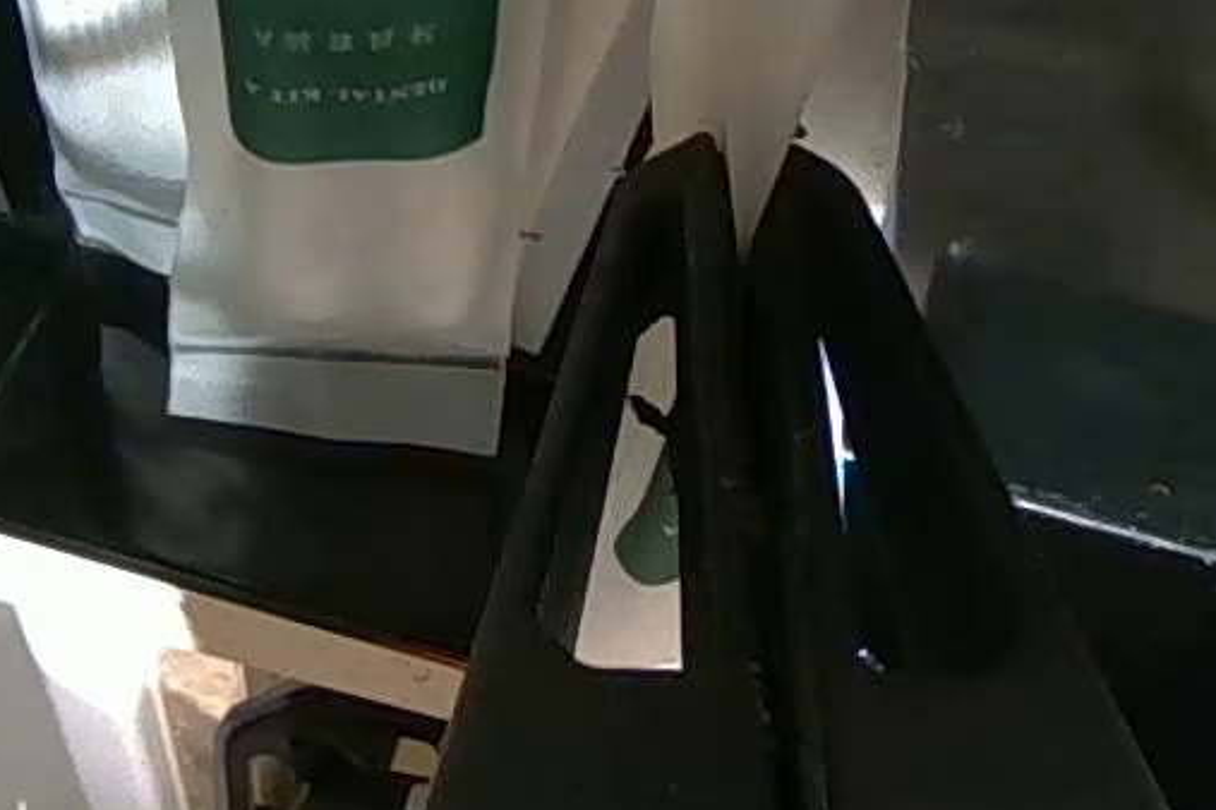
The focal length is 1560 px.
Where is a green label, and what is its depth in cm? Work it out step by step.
Location: (363, 39)
Endpoints: (224, 50), (493, 48)
Apparent size = sqrt((493 - 224)^2 + (50 - 48)^2) = 269 px
Physical size ≈ 2.5 cm
Depth = focal length * physical size / apparent size = 1560 * 2.5 / 269 = 14.5 cm
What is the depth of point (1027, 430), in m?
0.200
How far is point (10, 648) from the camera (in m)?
0.941
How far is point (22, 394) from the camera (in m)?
0.200
